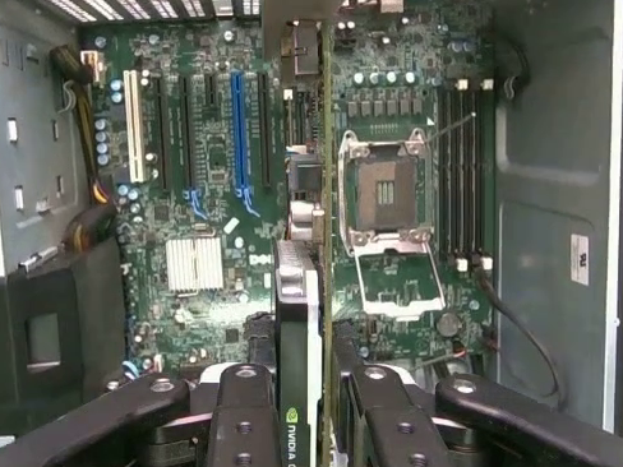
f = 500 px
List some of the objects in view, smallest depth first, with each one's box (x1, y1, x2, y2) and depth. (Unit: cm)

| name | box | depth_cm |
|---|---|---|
| blue plastic object | [231, 70, 259, 217] | 39.6 |
| silver heatsink | [166, 237, 223, 292] | 40.5 |

